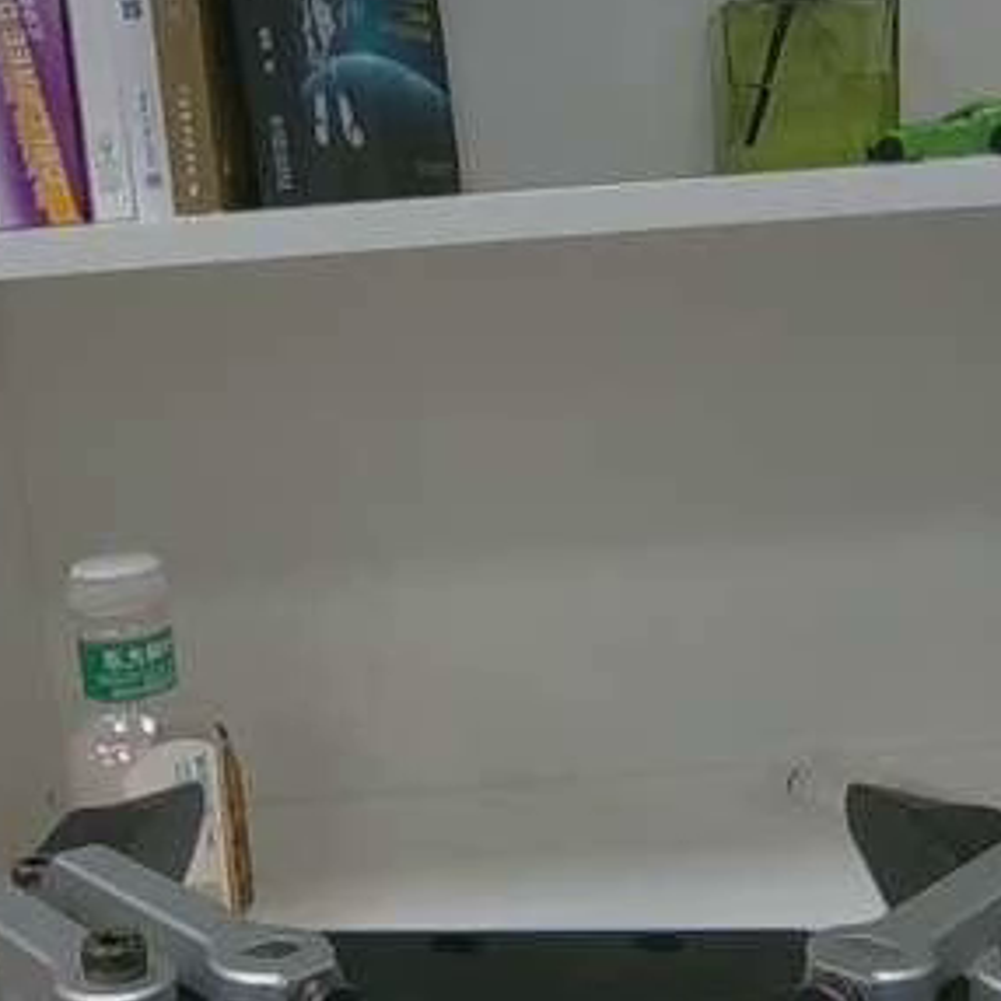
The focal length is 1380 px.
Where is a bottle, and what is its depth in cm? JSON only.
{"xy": [120, 596], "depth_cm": 57.3}
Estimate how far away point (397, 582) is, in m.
0.795
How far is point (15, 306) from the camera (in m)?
0.757
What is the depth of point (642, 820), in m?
0.764
